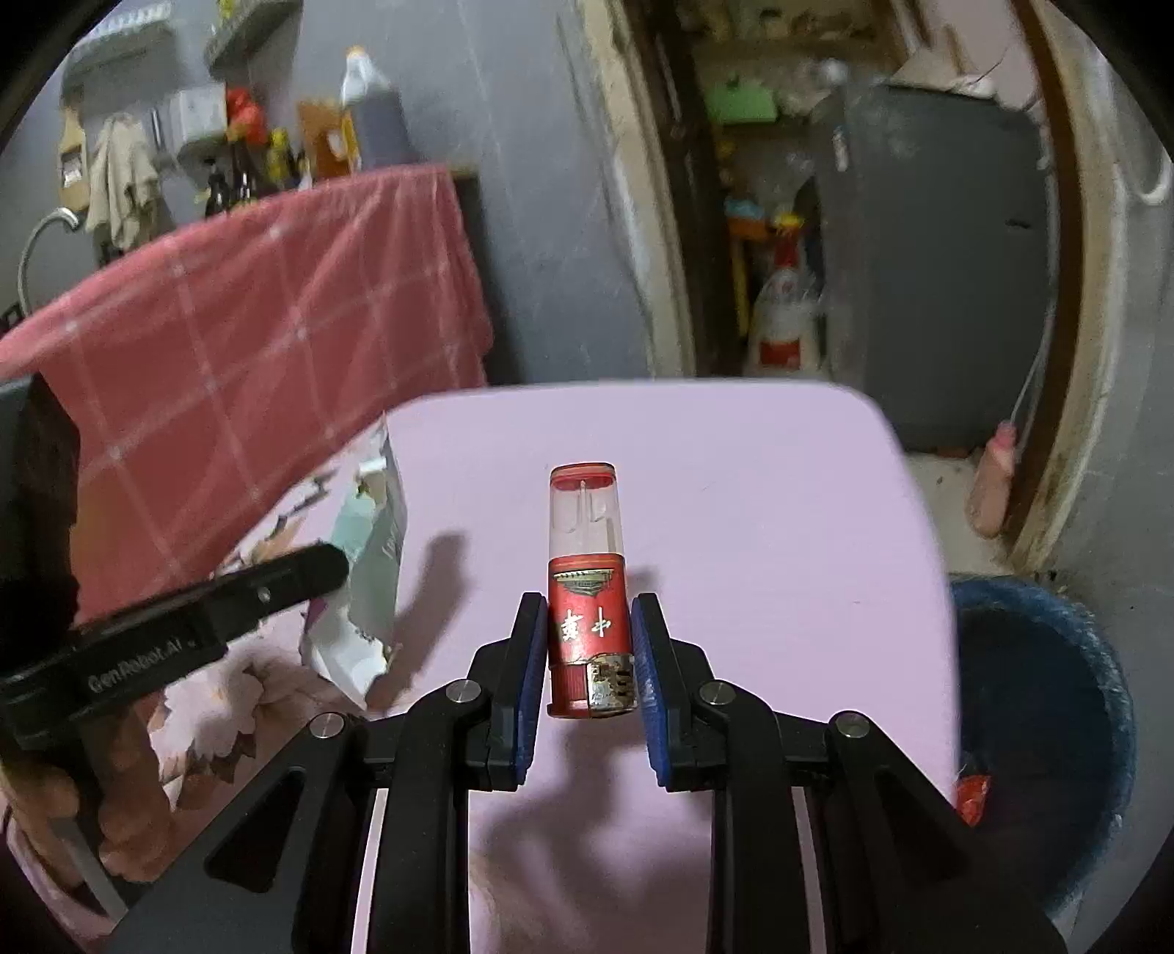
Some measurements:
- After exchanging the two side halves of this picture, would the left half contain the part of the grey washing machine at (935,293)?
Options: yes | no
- yes
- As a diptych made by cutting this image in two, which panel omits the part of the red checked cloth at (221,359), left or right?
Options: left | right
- right
